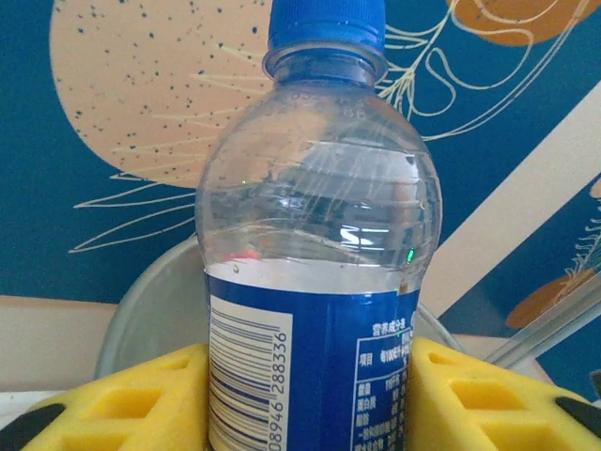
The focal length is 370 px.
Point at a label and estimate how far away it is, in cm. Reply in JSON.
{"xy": [310, 365], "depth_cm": 6.7}
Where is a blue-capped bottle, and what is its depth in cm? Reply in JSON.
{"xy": [317, 202], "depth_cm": 7.0}
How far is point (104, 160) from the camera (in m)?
0.245
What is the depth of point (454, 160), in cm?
33.6
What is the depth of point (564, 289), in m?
0.608
